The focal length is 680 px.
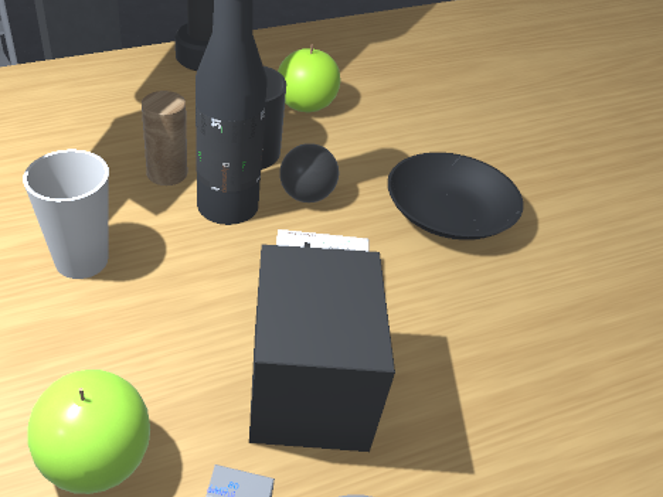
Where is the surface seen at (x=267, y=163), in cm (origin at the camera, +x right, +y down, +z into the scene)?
(-6.6, -8.8, 70.0)

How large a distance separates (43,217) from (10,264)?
3.45 inches

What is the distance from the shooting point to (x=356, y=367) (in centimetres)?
41.7

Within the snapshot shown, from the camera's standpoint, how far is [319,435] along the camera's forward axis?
467mm

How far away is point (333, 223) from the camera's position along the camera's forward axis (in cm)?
65.4

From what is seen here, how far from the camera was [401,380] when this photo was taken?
53.3cm

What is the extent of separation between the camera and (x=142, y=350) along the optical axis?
20.36 inches

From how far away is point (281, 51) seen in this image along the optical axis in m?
0.886

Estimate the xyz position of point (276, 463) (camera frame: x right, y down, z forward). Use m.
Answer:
(-0.037, 0.147, 0.466)

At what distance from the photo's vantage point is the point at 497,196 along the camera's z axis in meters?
0.691

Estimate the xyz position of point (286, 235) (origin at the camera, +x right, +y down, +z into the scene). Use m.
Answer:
(-0.039, -0.011, 0.592)

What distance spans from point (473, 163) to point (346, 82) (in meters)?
0.218

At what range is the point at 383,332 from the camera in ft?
1.443

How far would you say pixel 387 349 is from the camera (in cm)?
43.1
